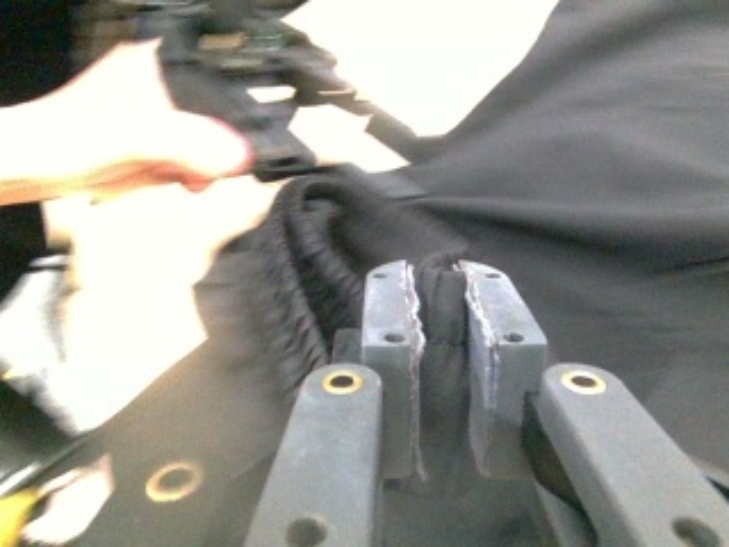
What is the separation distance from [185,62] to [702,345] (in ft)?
0.76

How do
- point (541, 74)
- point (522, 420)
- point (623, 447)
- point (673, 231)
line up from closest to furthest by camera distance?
1. point (623, 447)
2. point (522, 420)
3. point (673, 231)
4. point (541, 74)

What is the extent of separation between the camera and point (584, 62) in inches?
10.11

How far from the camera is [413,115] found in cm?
32.2

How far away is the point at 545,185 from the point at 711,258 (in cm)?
7.3

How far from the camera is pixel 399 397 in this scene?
76 millimetres

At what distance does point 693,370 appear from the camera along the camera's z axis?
171 millimetres

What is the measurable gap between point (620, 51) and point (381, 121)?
0.434 feet

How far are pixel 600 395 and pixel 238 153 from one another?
7.13 inches

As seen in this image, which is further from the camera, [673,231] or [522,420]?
[673,231]

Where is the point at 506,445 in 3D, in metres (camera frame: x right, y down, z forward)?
(0.023, 0.027, 0.077)

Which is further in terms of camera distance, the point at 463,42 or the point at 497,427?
the point at 463,42

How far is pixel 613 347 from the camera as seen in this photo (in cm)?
18.6

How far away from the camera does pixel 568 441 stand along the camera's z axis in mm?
59

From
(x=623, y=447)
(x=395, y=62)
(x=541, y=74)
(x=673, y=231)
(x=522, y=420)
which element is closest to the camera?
(x=623, y=447)

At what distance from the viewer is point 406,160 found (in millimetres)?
262

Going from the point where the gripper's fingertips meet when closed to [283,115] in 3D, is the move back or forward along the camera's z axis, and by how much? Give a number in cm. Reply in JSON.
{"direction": "forward", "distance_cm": 11.8}

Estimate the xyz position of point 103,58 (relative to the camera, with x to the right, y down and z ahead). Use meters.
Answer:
(-0.106, -0.088, 0.206)

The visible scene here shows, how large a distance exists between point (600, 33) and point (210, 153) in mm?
210

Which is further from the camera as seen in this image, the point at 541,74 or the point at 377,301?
the point at 541,74

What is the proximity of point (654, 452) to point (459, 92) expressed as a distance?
301 millimetres

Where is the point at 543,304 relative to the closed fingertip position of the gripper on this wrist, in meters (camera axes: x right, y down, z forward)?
(0.061, 0.007, 0.093)

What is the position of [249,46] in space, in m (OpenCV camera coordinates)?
(-0.054, -0.107, 0.236)

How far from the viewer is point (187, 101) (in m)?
0.21

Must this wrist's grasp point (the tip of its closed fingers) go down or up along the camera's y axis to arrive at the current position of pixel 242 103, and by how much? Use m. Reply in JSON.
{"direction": "up", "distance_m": 0.080}

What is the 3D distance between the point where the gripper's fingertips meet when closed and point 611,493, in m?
0.07

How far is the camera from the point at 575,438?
0.06 m
